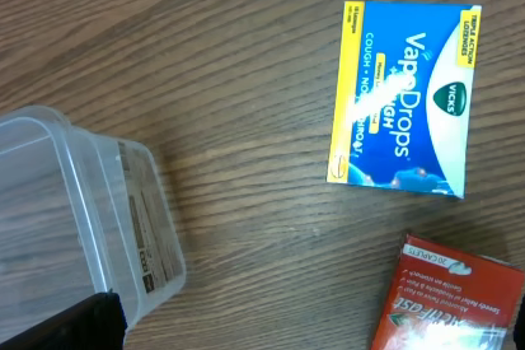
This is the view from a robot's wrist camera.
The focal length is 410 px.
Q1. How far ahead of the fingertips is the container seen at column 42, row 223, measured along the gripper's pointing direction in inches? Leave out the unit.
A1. 7.5

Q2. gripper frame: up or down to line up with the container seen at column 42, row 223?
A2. down

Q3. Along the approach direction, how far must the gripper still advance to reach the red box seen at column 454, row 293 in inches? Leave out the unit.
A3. 4.4

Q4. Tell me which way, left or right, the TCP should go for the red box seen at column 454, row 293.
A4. right

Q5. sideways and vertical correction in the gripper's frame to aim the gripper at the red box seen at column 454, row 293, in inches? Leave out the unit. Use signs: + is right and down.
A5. [3.1, 3.6]

